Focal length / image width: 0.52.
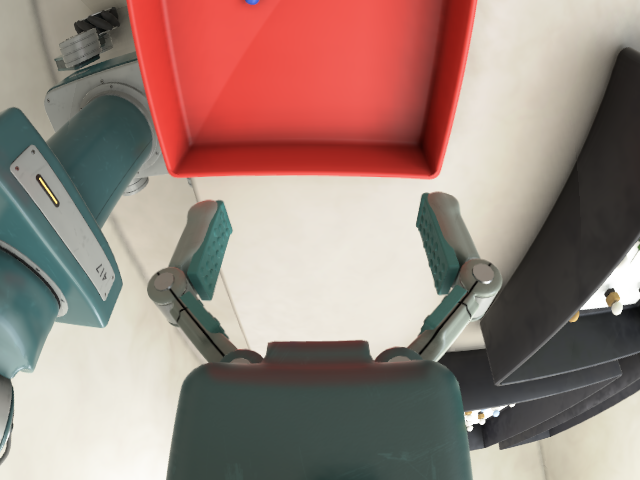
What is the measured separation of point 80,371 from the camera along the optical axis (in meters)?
1.050

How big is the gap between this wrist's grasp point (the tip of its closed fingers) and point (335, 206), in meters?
0.221

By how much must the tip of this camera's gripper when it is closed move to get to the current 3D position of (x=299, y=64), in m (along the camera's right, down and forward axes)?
(-0.017, -0.123, 0.109)

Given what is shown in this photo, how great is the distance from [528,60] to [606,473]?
2.895 meters

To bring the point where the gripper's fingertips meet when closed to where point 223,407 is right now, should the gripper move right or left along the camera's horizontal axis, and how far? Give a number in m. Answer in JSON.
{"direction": "left", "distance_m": 0.018}

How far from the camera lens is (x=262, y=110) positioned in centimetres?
25.7

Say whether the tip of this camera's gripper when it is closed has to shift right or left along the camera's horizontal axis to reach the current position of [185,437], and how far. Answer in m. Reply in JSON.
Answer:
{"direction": "left", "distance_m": 0.025}

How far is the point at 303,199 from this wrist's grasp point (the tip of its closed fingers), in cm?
21.6

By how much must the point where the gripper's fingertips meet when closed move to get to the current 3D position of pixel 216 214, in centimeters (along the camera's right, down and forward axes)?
(-3.6, 0.2, -1.0)

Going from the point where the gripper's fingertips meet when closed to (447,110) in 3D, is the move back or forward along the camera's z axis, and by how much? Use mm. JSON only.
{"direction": "forward", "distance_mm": 93}

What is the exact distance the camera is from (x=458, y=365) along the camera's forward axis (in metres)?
0.577

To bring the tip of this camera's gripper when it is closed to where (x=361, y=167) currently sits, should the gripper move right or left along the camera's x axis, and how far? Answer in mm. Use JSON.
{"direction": "right", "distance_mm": 31}

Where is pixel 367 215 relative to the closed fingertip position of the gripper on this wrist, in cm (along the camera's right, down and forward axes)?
(4.9, -1.5, 22.8)

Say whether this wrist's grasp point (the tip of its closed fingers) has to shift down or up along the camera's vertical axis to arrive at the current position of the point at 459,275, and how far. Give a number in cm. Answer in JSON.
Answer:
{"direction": "down", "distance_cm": 2.1}

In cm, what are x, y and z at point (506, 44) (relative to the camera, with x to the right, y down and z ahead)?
(15.1, -15.8, 20.7)

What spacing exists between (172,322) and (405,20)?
23.9 cm

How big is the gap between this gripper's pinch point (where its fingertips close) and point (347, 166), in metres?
0.143

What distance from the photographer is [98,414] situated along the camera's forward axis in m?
1.114

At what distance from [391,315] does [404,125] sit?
31.7cm

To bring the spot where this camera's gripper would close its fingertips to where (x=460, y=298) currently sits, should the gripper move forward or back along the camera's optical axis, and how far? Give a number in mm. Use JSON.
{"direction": "back", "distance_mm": 38}
